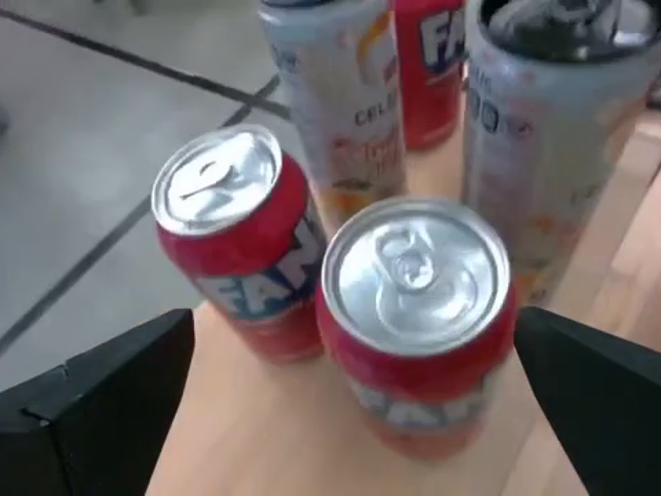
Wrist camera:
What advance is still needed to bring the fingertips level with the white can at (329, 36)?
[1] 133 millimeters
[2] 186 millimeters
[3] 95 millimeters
3
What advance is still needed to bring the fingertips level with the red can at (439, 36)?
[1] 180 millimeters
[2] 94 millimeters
1
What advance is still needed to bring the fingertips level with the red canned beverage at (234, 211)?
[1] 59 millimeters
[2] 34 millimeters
1
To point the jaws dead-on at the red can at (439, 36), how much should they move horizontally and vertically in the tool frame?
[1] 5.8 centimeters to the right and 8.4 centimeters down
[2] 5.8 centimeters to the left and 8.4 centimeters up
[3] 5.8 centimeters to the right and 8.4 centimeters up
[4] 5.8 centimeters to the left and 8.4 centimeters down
3
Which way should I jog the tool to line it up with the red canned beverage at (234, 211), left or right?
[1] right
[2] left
2
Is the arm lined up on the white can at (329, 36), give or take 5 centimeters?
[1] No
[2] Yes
1
